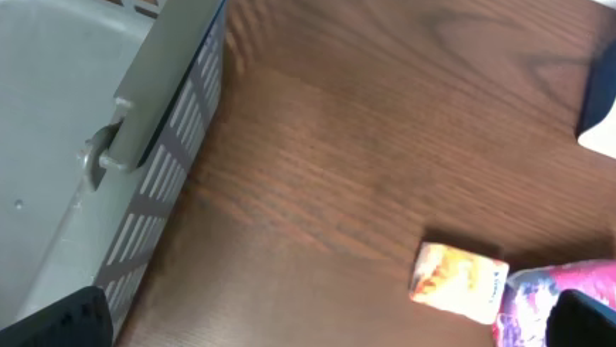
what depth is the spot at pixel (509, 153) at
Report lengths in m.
0.449 m
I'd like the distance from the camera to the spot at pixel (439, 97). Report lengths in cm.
45.2 cm
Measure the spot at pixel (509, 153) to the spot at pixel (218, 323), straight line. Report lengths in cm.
31.7 cm
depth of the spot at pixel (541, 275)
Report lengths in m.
0.387 m
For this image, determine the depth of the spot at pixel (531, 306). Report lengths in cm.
38.1 cm
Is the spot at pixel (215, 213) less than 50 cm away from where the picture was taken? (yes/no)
yes
